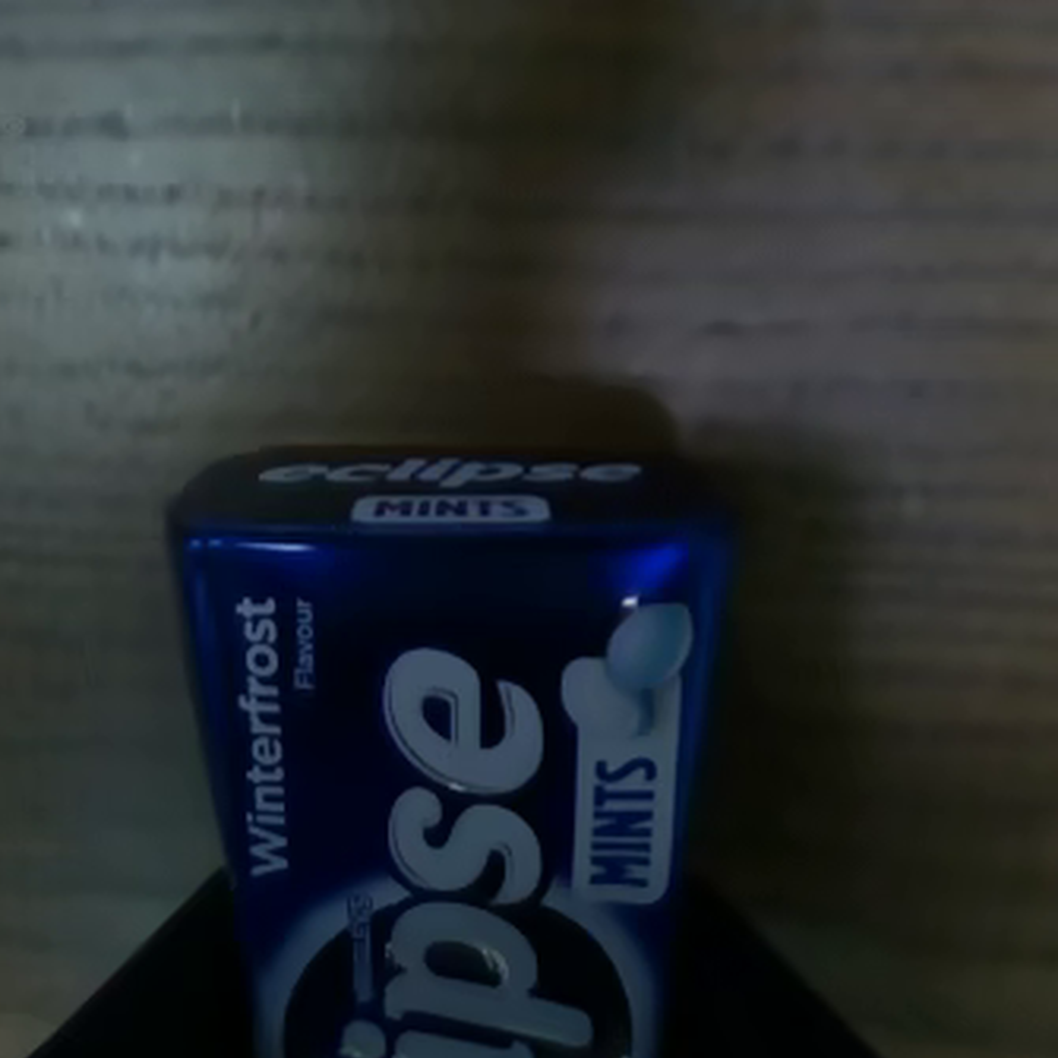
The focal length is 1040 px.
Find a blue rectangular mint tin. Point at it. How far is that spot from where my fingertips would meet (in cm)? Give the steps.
Where the fingertips would meet: pixel (484, 877), depth ≈ 9.9 cm
Blue rectangular mint tin: pixel (456, 601), depth ≈ 6.3 cm
Ahead = object depth - fingertip depth = 6.3 - 9.9 = -3.6 cm
Right of the fingertips ≈ -0.2 cm
Down from the fingertips ≈ -2.8 cm
Distance = √(ahead² + right² + down²) = √((-3.6)² + (-0.2)² + (-2.8)²) = 4.6 cm
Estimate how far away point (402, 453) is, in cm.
8.4
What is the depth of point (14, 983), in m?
0.106
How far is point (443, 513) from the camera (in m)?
0.065
